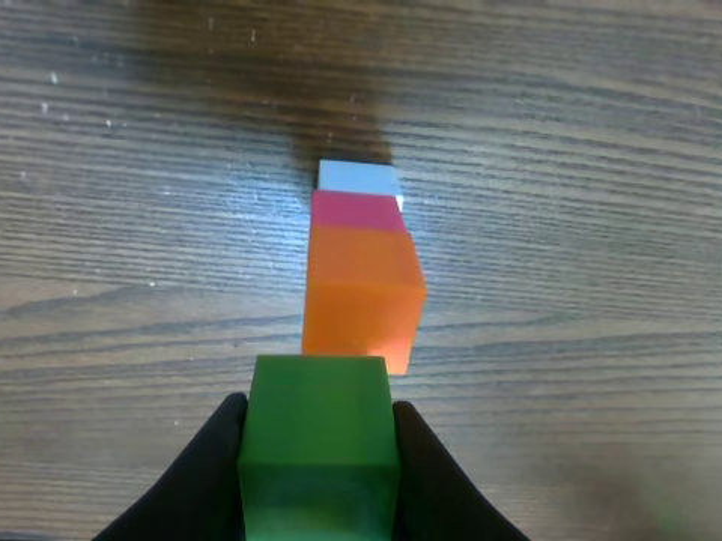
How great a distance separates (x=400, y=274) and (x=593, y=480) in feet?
0.773

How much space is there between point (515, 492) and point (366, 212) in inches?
8.67

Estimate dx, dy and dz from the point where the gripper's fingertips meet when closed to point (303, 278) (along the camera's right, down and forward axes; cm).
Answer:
(-1.5, -2.8, 9.7)

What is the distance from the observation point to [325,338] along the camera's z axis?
11.2 centimetres

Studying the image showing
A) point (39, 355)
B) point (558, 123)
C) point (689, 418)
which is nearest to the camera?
point (558, 123)

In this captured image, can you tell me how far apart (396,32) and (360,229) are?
0.223 ft

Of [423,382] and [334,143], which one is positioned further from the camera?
[423,382]

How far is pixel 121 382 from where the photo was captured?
219 millimetres

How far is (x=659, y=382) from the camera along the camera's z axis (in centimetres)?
24.1

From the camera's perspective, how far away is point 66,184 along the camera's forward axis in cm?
16.7

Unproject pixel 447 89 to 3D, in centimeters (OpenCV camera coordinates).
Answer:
(2.7, -5.8, 16.2)

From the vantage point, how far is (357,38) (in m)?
0.151

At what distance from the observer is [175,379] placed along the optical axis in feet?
0.722

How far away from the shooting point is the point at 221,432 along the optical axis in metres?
0.082

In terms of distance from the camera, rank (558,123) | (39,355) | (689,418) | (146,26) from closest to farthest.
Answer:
(146,26) → (558,123) → (39,355) → (689,418)

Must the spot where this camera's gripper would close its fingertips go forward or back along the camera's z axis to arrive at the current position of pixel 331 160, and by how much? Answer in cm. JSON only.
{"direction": "forward", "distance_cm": 7.2}

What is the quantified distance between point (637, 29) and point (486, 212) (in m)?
0.070

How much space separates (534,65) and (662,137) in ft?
0.178

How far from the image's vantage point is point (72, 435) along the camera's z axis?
0.236 m

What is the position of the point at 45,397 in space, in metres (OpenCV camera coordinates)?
(-0.150, 0.061, 0.221)

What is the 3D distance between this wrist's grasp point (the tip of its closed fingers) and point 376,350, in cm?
2.4

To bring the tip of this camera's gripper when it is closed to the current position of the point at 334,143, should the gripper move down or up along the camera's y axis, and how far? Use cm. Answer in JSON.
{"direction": "up", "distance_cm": 7.5}

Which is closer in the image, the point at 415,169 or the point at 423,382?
the point at 415,169

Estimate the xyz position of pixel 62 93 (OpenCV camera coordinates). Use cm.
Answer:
(-9.7, -5.7, 15.1)

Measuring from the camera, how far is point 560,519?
0.299 metres

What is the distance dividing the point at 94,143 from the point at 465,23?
0.126 meters
